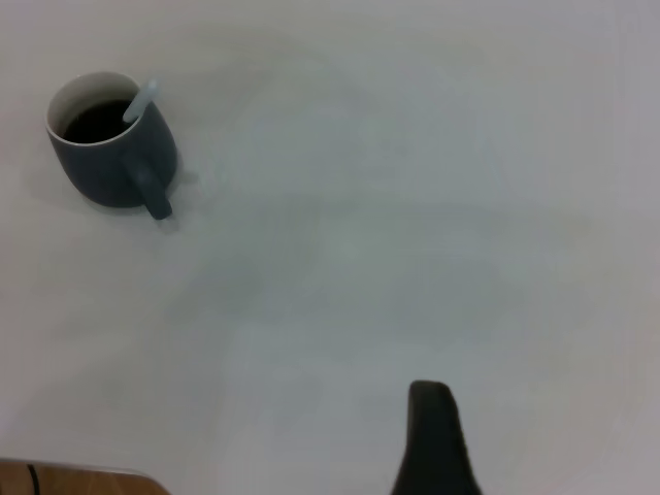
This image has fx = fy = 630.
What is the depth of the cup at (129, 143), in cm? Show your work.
Actual size ≈ 9.3 cm
Opposite edges: (67, 174), (166, 125)
Size in pixels = √((166 - 67)² + (174 - 125)²) = 110 px
Distance = focal length · actual size / size in pixels = 630 · 9.3 / 110 = 53.3 cm
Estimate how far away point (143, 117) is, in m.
0.500
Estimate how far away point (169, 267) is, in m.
0.528
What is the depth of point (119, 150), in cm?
50.6
